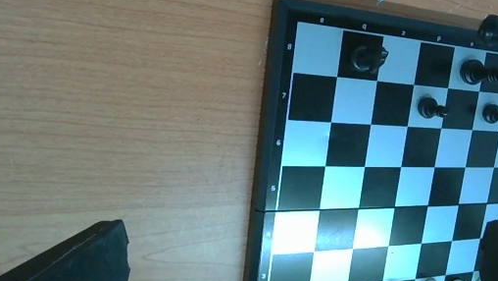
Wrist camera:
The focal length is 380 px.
Quick sanity check: is the black pawn at <428, 108> closer than 40 centimeters to the end effector tips? Answer yes or no.
yes

How far are you from the board at <376, 197>? Measure from the fingertips.
Around 20.5 centimeters to the board at <376, 197>.

